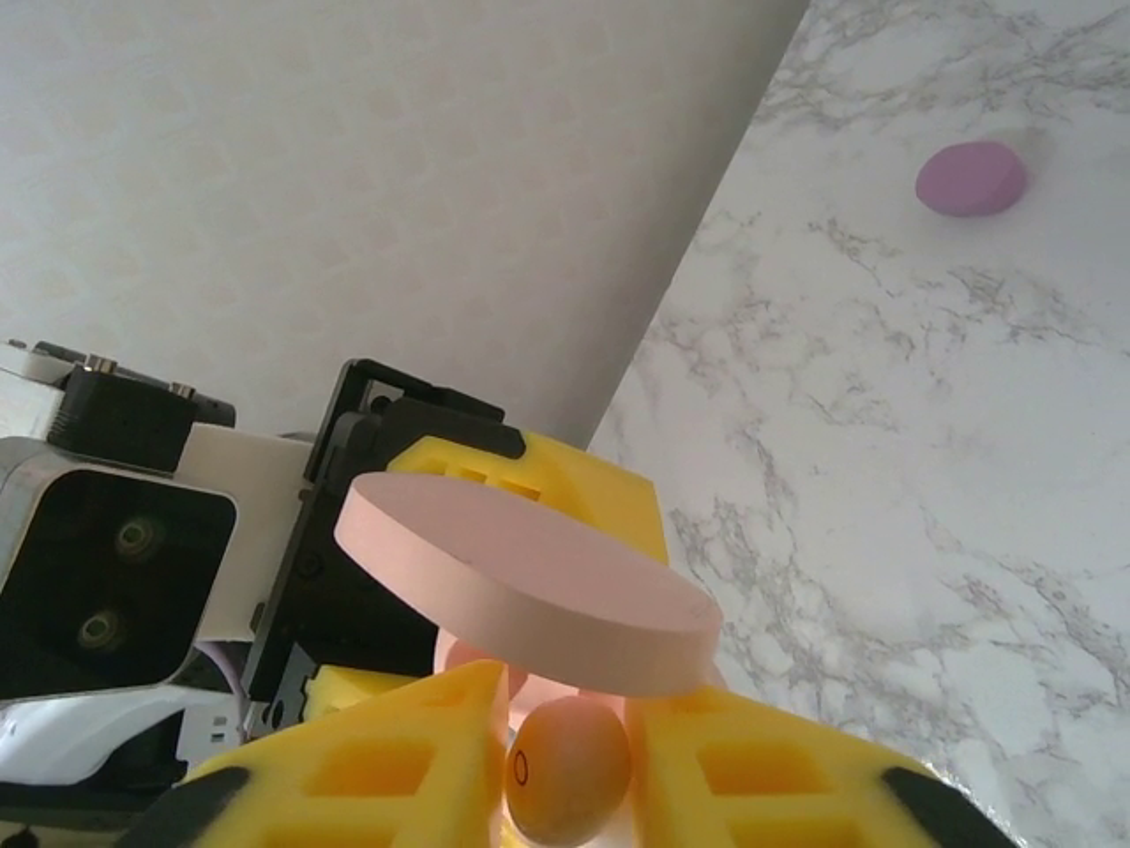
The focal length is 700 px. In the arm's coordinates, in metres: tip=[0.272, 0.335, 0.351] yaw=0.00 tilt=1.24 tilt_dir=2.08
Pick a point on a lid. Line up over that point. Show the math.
Lid: at (530, 583)
Spot straight below the gripper: (568, 694)
Error right in the image: about 0.017 m (measured parallel to the ground, though from here the point appears left of the landing spot)
Error up in the image: about 0.008 m
Image right, in the arm's axes = (cos(yaw), sin(yaw)) = (cos(0.00), sin(0.00)) = (1.000, 0.000)
Image up, in the arm's axes = (-sin(yaw), cos(yaw)) = (0.000, 1.000)
Move = error right * image right + error up * image up = 0.017 * (1.000, 0.000) + 0.008 * (0.000, 1.000) = (0.017, 0.008) m
New position = tip + move = (0.272, 0.335) + (0.017, 0.008) = (0.289, 0.343) m
Distance to move = sqrt(0.017^2 + 0.008^2) = 0.019 m
Lined up to begin with (within 0.02 m)? 0.019 < 0.02, so yes
